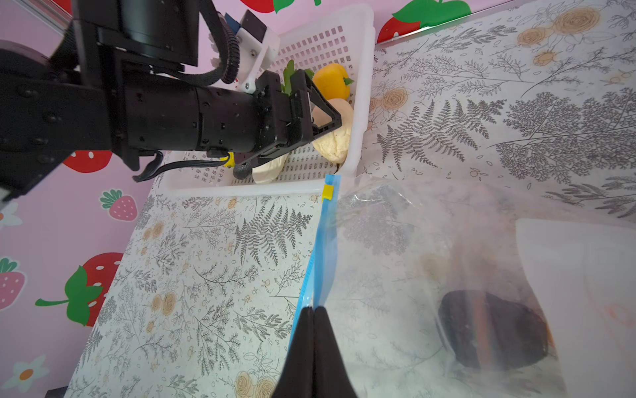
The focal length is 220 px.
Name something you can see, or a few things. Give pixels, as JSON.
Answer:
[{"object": "zipper", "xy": [327, 241]}]

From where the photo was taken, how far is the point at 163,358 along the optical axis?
37.9cm

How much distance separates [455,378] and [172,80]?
0.346 meters

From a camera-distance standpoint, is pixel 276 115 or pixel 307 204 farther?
pixel 307 204

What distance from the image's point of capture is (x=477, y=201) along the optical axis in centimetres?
25.1

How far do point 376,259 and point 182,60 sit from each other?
0.268 meters

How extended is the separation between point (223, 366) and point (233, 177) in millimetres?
302

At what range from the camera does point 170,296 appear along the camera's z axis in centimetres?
42.6

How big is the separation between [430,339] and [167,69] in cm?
32.7

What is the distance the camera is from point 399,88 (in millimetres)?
355

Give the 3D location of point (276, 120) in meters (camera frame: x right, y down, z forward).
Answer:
(-0.035, -0.064, 0.207)

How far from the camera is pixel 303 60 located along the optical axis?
38.5 centimetres

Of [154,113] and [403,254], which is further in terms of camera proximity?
[403,254]

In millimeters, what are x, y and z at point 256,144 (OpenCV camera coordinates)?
(-59, -47, 228)

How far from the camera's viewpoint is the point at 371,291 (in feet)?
0.880

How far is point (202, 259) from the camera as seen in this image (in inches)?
16.60

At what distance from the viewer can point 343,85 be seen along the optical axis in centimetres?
34.8

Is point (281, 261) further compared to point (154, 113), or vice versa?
point (281, 261)
